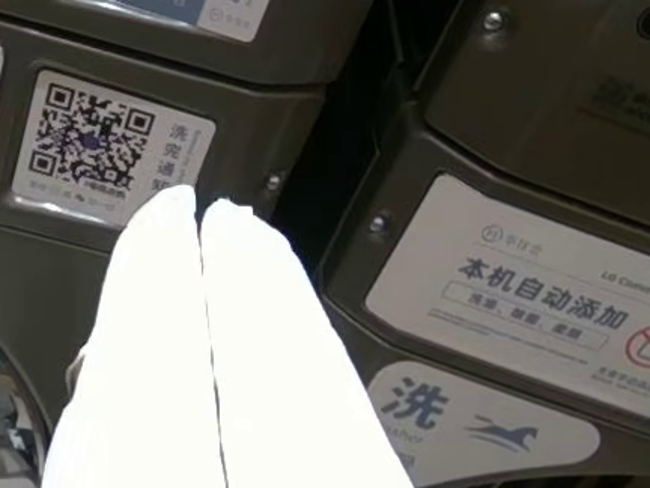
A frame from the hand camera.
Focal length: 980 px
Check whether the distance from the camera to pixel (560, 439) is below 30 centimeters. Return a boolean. False
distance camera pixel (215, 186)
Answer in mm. Roughly 571 millimeters from the viewpoint.
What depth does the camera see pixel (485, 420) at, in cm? 67.2 centimeters.
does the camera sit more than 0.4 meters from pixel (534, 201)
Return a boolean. True
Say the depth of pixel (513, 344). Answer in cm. It's roughly 63.2 centimeters from the lens.
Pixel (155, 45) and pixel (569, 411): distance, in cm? Just about 35.1 centimeters.
